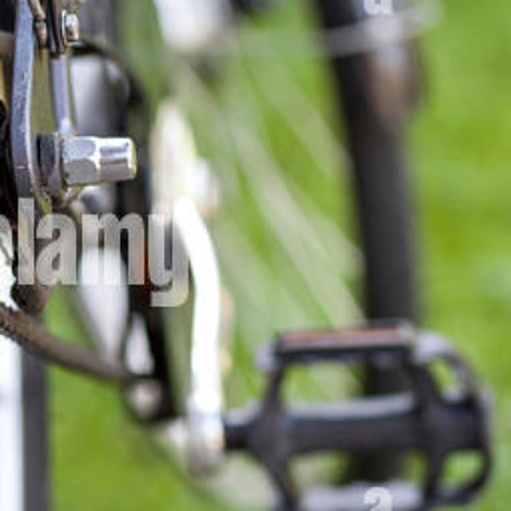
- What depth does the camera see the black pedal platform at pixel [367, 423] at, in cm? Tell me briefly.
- The range from the camera to the black pedal platform at pixel [367, 423] is 79.3 centimeters.
